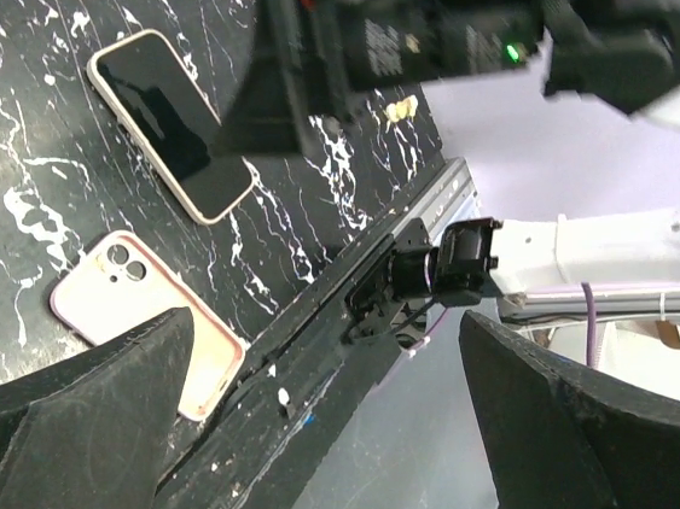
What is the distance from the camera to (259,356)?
0.435 meters

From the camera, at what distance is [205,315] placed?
0.390m

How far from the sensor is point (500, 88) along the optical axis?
2.249ft

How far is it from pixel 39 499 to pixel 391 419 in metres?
0.540

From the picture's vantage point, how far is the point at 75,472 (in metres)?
0.081

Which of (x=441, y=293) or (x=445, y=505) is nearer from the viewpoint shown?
(x=441, y=293)

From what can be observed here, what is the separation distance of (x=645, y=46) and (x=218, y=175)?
30.9cm

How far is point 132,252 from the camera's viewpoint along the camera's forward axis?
0.350m

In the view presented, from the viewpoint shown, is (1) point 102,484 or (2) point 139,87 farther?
(2) point 139,87

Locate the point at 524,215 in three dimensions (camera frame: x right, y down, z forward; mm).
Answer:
(309, -65, 795)

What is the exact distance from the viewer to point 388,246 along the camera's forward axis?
60.7 cm

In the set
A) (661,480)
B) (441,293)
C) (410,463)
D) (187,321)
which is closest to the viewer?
(661,480)

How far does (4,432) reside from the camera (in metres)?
0.063

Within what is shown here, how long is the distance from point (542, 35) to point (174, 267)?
0.299 meters

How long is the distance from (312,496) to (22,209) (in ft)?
1.182

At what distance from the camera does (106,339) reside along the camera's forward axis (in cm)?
32.6

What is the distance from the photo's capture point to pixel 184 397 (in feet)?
1.211

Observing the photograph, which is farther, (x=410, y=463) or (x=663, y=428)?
(x=410, y=463)

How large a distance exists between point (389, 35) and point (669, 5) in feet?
0.443

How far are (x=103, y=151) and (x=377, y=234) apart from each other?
33.7 centimetres

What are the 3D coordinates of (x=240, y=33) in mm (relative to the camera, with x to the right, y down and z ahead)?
(-96, -215, 458)

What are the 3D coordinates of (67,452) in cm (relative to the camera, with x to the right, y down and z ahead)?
(-4.6, 3.4, 7.8)

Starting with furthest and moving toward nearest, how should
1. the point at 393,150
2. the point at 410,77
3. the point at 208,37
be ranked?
the point at 393,150 > the point at 208,37 > the point at 410,77
